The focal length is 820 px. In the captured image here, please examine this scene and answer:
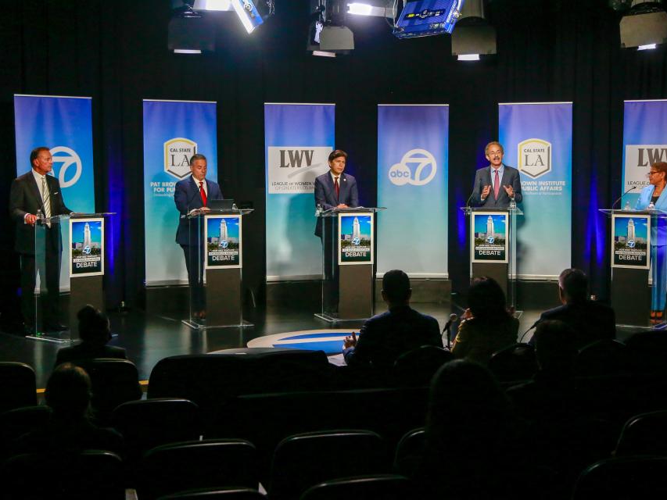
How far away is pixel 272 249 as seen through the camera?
10400 millimetres

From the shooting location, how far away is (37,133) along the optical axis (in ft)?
30.0

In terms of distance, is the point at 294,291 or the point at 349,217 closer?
the point at 349,217

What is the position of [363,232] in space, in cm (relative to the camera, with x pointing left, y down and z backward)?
(-33, -19, -896)

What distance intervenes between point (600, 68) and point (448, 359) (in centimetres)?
732

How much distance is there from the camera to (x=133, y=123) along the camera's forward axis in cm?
1010

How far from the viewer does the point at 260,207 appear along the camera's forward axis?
1076 cm

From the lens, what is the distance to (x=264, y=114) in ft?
34.1

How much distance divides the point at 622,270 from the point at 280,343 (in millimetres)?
3765

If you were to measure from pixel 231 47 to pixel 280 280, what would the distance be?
307cm

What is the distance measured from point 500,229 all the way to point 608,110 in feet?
8.51

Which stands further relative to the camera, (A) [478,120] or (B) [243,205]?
(A) [478,120]

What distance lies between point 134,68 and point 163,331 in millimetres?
3492

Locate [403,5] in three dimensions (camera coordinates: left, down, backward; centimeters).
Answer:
(-84, -295, -983)

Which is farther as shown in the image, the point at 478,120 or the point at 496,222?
the point at 478,120

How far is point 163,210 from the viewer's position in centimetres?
996

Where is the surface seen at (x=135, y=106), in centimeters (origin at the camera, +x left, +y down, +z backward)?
(244, -177, -1010)

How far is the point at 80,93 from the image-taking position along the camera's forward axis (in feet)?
31.9

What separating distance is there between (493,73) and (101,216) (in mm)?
5802

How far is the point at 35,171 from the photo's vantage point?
8421 mm

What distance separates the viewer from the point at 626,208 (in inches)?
396
